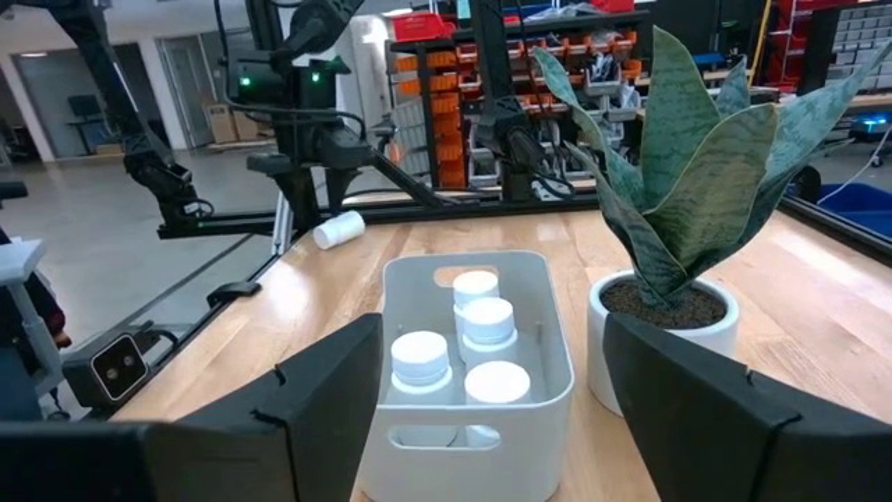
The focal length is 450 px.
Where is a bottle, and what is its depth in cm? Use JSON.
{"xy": [488, 342], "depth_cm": 31.2}
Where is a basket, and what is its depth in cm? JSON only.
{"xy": [453, 473], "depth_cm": 24.1}
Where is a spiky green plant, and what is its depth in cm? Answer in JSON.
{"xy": [689, 204], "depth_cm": 23.2}
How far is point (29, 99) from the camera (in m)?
4.330
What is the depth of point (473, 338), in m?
0.316
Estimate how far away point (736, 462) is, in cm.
6.4
